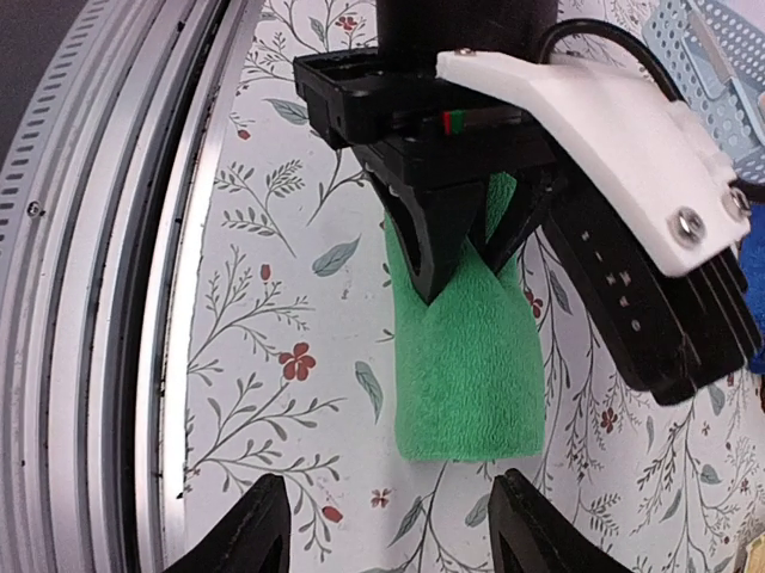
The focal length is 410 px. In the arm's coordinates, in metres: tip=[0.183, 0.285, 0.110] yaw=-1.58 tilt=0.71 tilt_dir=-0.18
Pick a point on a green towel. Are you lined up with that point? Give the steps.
Green towel: at (469, 351)
Going straight down, the gripper lands at: (360, 441)
Gap right in the picture ≈ 0.037 m
Gap up in the picture ≈ 0.039 m
Picture right, in the arm's axes = (cos(yaw), sin(yaw)) = (cos(-1.58), sin(-1.58)) = (-0.009, -1.000)
Picture up, in the arm's axes = (-sin(yaw), cos(yaw)) = (1.000, -0.009)
Move = gap right * picture right + gap up * picture up = 0.037 * (-0.009, -1.000) + 0.039 * (1.000, -0.009) = (0.039, -0.037) m
New position = tip + move = (0.183, 0.285) + (0.039, -0.037) = (0.222, 0.248) m
Distance to move = sqrt(0.039^2 + (-0.037)^2) = 0.054 m
Lined up (within 0.02 m)? 0.054 >= 0.02, so no
